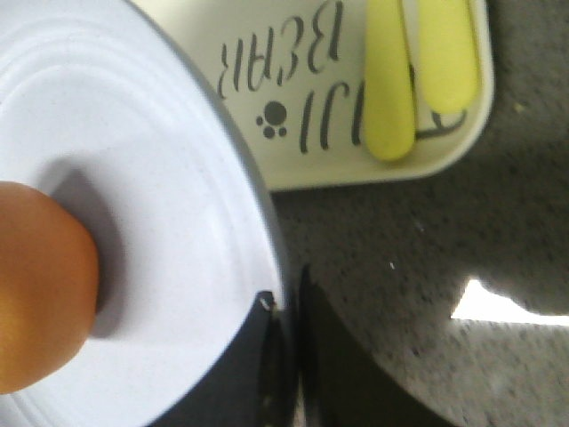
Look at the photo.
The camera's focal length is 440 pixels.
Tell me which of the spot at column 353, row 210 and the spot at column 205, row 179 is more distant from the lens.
spot at column 353, row 210

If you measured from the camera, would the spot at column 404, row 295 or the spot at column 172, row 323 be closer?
spot at column 172, row 323

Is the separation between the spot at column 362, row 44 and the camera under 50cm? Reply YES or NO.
YES

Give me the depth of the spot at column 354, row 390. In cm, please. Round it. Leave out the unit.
7

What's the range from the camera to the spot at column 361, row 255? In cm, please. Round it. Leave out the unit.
21

